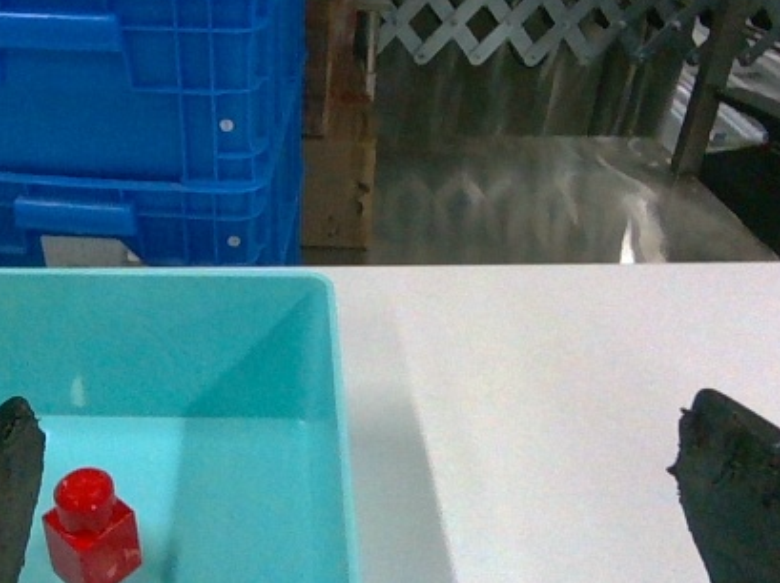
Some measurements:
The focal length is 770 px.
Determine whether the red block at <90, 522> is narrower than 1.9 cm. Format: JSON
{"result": false}
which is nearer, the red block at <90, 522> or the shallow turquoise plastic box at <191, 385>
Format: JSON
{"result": "red block"}
